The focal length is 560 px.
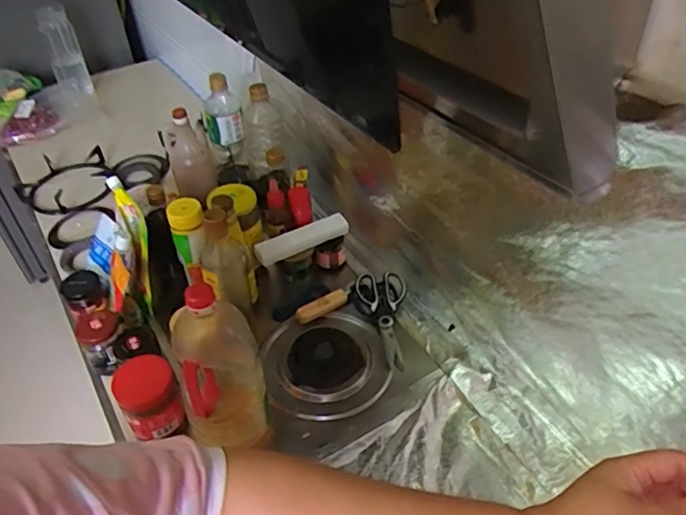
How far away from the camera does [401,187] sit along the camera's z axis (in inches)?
35.62

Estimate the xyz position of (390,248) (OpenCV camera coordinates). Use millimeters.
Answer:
(89, -17, 1055)

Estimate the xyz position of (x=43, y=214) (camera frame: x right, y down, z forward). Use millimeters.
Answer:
(-648, -93, 1205)

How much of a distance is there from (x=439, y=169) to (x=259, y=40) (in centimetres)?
123.4

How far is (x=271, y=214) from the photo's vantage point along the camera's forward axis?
1010mm

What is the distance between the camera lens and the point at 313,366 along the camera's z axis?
2.866 ft

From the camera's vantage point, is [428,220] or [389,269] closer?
[428,220]

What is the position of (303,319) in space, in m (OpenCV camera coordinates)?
(-0.067, 0.105, 0.948)

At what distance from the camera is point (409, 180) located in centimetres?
87.0

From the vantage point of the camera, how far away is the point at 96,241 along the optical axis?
1.026 metres

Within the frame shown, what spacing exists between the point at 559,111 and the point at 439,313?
1.976 ft

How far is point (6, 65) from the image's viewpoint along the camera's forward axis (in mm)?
1654

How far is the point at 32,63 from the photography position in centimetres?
160.8

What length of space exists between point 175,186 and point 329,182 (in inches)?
14.56

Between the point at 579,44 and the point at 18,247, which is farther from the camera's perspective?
the point at 18,247

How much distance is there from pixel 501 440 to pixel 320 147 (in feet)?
2.184

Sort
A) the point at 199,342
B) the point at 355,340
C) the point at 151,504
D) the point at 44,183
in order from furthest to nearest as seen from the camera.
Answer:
the point at 44,183, the point at 355,340, the point at 199,342, the point at 151,504

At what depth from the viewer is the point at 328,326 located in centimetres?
94.8

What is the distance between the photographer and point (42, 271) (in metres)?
2.054

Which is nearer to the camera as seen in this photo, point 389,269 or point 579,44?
point 579,44

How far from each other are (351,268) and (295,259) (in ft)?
0.397

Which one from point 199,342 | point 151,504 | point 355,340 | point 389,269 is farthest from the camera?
point 389,269

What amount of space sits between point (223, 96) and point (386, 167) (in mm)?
385
